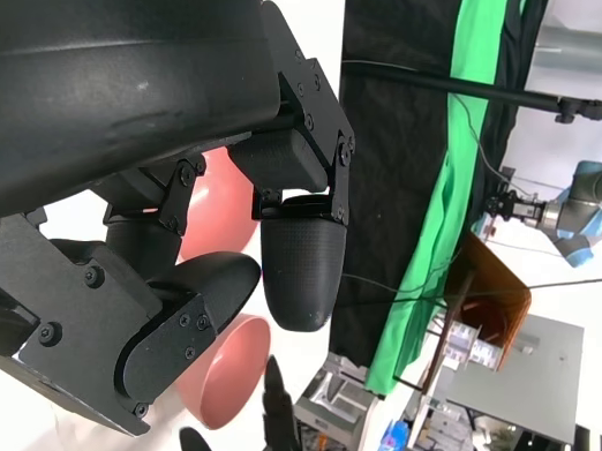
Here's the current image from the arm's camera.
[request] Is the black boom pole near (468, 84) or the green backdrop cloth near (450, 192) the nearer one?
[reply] The black boom pole is closer to the camera.
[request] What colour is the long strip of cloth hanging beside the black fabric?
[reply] Bright green
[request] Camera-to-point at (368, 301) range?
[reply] 0.99 meters from the camera.
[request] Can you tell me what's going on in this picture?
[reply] A black robotic gripper is seen close up over a white surface with pinkish bowls, with dark and coloured cloth, a robot arm and a cluttered workspace in the background, all turned sideways.
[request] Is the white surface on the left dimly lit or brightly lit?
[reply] Very brightly lit
